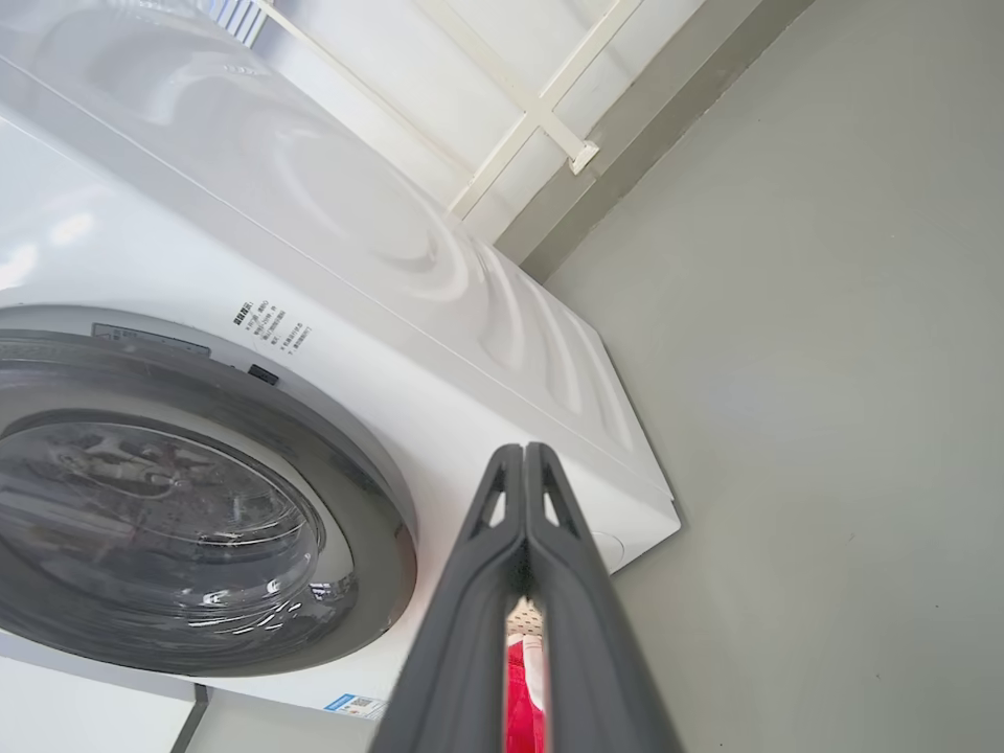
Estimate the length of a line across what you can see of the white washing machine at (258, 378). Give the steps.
True size ≈ 81.2 cm
Edges: (258, 61), (258, 694)
Size in the image = 694 - 61 = 633 px
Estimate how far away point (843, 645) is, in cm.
41.1
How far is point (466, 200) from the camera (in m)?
1.216
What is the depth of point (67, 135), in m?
0.311
